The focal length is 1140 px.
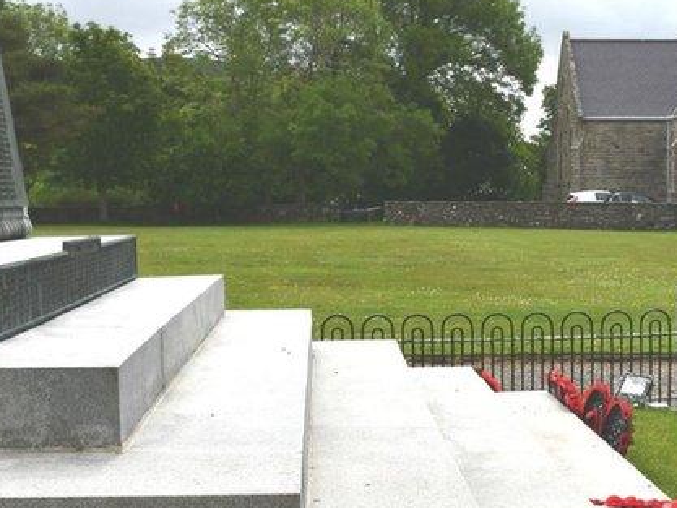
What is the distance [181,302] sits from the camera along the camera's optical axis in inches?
270

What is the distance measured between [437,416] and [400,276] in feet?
52.9

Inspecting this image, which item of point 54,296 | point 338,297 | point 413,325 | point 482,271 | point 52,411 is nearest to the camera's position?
point 52,411

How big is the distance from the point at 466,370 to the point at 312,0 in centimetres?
4601

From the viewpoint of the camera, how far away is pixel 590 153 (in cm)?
7067

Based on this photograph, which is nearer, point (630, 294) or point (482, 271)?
point (630, 294)

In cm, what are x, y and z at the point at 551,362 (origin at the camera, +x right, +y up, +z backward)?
(251, -128, -1344)

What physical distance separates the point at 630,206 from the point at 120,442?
157 ft

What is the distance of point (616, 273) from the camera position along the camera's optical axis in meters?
25.3

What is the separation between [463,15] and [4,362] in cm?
5938

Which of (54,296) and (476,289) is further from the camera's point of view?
(476,289)

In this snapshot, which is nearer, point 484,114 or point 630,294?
point 630,294

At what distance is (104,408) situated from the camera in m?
4.47

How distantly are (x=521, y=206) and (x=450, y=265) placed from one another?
25335 millimetres

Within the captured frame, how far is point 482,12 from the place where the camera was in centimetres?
6178

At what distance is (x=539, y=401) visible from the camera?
8.82m

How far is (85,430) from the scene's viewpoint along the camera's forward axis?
14.7 feet

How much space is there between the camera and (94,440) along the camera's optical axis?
4495 millimetres

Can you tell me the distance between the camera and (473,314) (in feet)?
57.1

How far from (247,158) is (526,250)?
26.3 meters

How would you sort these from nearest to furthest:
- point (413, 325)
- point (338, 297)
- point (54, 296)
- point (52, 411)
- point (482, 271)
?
1. point (52, 411)
2. point (54, 296)
3. point (413, 325)
4. point (338, 297)
5. point (482, 271)

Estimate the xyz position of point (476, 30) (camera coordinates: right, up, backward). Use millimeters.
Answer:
(7709, 12511, -62778)

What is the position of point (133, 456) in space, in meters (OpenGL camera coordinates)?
(-0.78, -0.77, -4.43)
